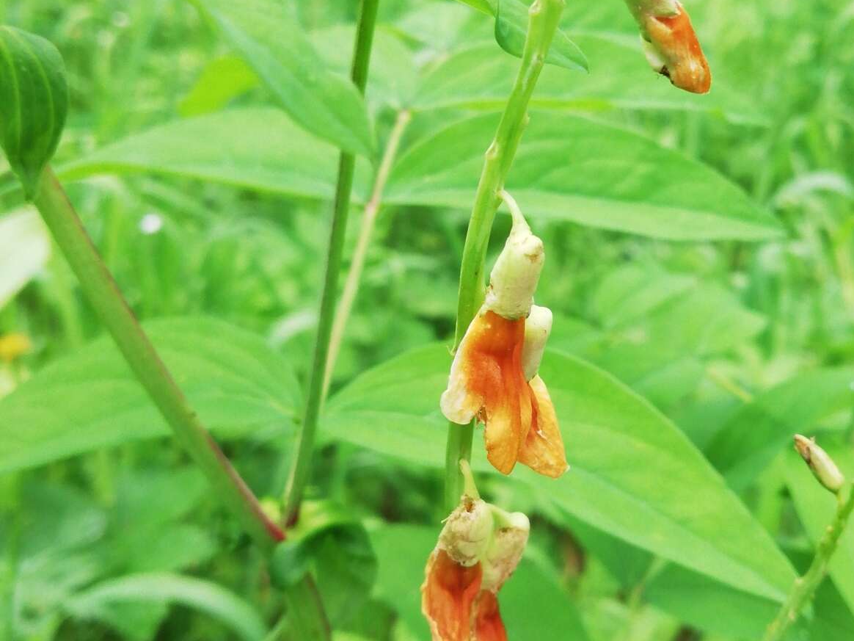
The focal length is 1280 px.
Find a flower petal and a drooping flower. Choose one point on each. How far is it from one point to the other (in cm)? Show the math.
Flower petal: pixel (448, 611), depth: about 15.8 cm
Drooping flower: pixel (508, 366), depth: about 15.0 cm
Difference across the image: about 3.2 cm
Depth difference = 15.8 - 15.0 = 0.8 cm
Straight-line distance = sqrt(difference across the image^2 + depth difference^2) = sqrt(3.2^2 + 0.8^2) = 3.3 cm
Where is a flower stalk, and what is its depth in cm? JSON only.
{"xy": [475, 290], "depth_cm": 15.4}
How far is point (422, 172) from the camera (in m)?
0.23
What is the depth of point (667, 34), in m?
0.15
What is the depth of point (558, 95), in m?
0.23
